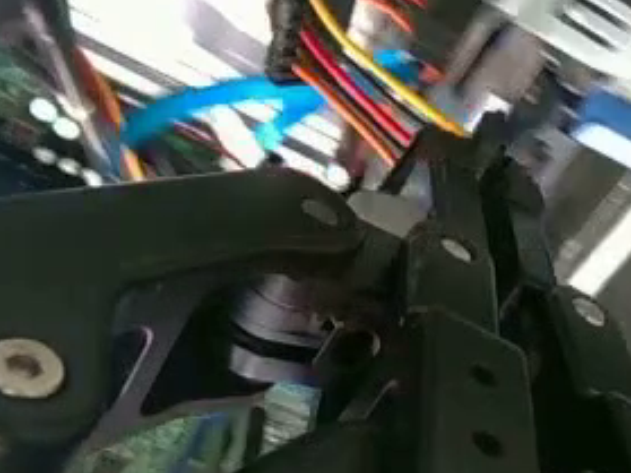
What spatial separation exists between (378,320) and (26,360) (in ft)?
0.167

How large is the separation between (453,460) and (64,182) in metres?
0.288

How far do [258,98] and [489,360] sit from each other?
13.7 centimetres

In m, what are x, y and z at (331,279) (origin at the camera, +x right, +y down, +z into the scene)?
(0.002, 0.005, 0.114)

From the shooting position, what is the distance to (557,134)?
175 millimetres

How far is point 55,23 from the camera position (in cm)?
25.7

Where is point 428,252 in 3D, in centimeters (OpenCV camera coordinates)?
(1.5, 0.2, 11.9)

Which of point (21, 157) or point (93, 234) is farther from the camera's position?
point (21, 157)

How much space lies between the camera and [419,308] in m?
0.103

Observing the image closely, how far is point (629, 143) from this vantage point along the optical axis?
163mm

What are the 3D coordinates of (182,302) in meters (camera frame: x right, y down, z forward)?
(-0.014, 0.007, 0.097)

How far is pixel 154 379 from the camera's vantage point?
103mm

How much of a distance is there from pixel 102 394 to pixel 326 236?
1.76 inches

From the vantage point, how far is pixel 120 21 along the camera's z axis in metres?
0.337

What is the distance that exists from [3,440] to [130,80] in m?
0.296

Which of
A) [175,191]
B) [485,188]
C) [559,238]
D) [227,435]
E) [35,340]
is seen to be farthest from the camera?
[227,435]

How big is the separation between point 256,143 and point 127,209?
0.613 feet

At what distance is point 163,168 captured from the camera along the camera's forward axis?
0.293 metres

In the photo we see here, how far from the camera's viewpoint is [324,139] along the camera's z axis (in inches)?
13.40

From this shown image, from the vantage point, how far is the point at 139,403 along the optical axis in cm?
9.9

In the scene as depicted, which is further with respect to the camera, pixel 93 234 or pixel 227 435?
pixel 227 435

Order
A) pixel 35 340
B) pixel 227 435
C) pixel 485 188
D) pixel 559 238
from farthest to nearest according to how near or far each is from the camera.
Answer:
1. pixel 227 435
2. pixel 559 238
3. pixel 485 188
4. pixel 35 340

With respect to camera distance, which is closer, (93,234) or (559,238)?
(93,234)
